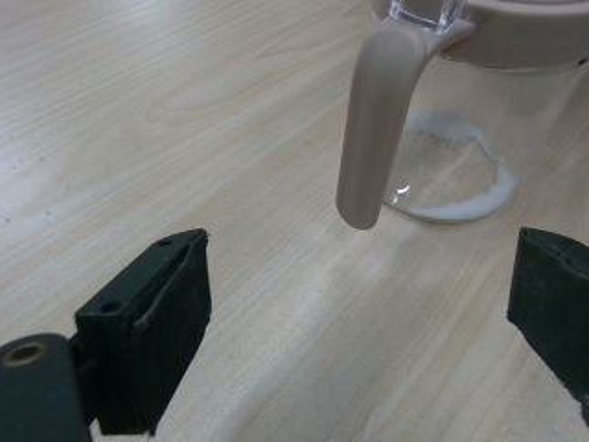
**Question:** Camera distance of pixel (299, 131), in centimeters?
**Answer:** 21.7 cm

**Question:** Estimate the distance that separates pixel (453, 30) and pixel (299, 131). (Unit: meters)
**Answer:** 0.120 m

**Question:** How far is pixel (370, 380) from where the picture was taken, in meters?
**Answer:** 0.134 m

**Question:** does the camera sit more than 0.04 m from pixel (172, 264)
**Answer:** yes

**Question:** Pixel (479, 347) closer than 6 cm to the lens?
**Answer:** no

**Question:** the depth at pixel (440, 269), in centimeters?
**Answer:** 16.0 cm

